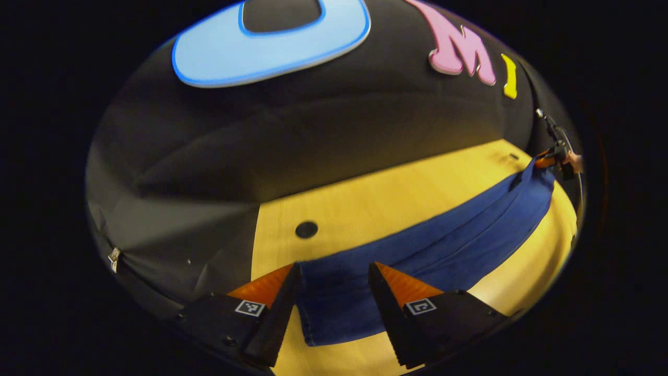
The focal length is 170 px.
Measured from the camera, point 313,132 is 26.5 cm away.
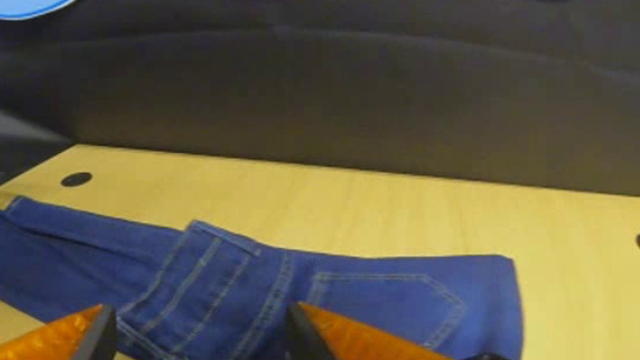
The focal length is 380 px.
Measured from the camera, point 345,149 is 51.0 cm away.
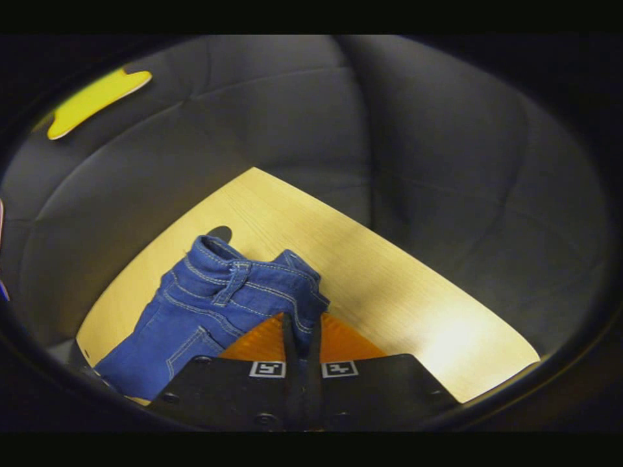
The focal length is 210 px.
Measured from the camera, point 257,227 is 27.9 cm away.
